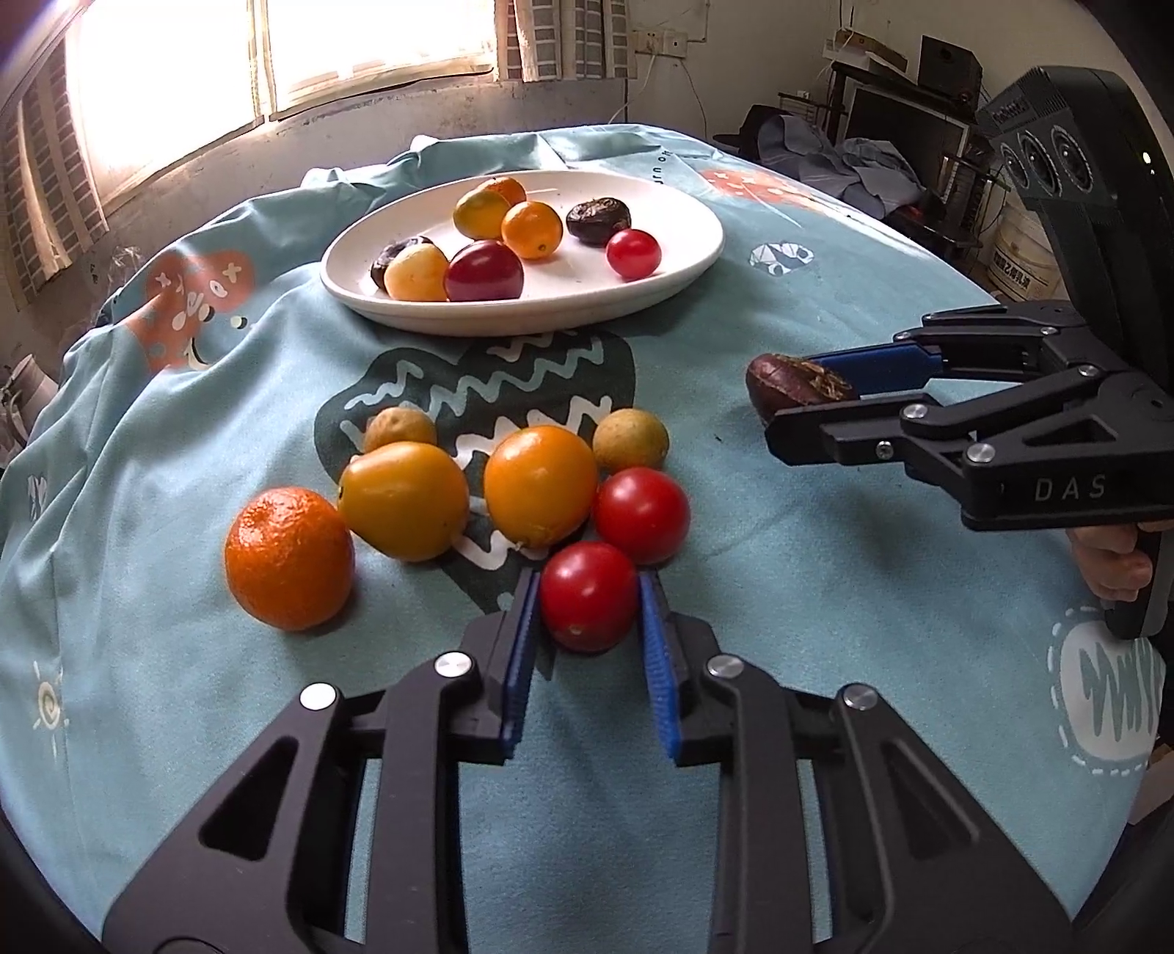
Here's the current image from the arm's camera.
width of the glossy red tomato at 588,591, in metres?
around 0.025 metres

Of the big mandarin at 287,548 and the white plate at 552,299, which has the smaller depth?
the big mandarin

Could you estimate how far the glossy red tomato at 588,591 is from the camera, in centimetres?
around 10.8 centimetres

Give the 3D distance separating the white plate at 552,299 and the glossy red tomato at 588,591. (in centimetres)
around 11.9 centimetres

